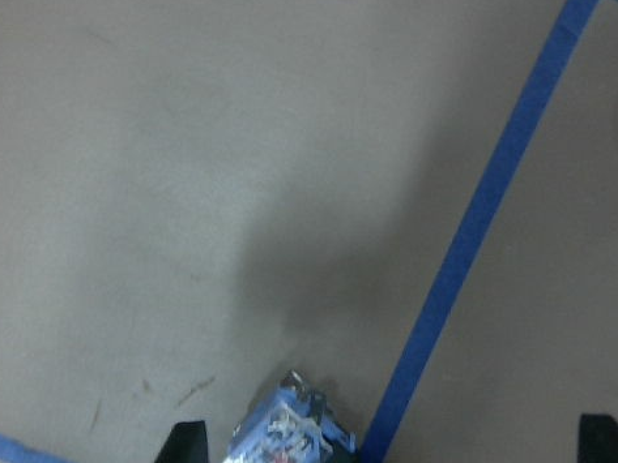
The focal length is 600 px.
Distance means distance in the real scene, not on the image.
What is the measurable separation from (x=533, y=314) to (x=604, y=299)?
0.084 ft

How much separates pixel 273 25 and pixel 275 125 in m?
0.033

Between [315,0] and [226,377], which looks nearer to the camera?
[315,0]

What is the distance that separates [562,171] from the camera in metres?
0.203

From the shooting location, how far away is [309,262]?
21.4cm

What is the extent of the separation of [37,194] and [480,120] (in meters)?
0.154

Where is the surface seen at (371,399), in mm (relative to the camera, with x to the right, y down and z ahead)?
(23, 62, 223)

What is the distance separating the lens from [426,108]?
0.661 feet

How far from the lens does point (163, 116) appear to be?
20.6cm

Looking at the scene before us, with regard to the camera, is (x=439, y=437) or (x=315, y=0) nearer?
(x=315, y=0)

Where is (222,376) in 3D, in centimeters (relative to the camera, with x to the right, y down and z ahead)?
(-3.1, 5.3, 22.4)

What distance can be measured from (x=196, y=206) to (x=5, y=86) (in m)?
0.074

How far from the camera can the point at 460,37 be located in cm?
19.6

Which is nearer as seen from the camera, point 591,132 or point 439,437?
point 591,132

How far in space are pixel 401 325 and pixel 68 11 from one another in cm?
15.5

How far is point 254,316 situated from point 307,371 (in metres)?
0.028

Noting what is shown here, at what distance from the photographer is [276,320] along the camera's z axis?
0.718 feet

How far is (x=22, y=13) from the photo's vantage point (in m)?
0.202

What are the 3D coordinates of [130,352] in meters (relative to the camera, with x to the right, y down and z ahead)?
(-0.064, 0.044, 0.223)

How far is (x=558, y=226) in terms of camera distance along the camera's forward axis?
0.207 m

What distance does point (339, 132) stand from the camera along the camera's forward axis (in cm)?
20.4
